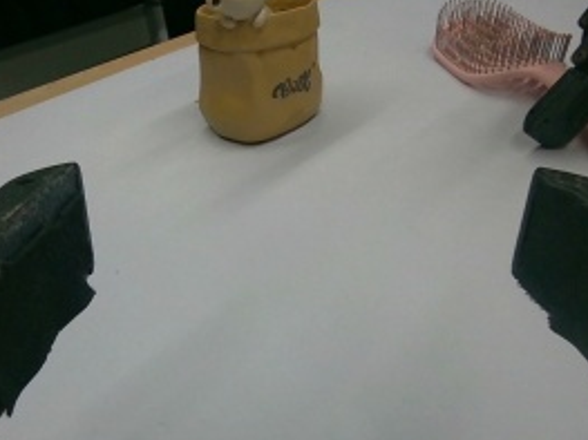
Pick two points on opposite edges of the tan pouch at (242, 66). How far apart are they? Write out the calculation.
Actual size ≈ 7.4 cm
Opposite edges: (201, 68), (317, 63)
Size in the image = √((317 - 201)² + (68 - 63)²) = 116 px
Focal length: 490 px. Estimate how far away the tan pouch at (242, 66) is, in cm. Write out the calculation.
Depth = focal length × actual size / size in the image = 490 × 7.4 / 116 = 31.3 cm
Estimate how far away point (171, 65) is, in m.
0.460
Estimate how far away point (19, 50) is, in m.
1.603
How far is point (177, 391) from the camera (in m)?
0.173
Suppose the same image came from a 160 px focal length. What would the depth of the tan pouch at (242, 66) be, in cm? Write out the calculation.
Depth = focal length × actual size / size in the image = 160 × 7.4 / 116 = 10.2 cm
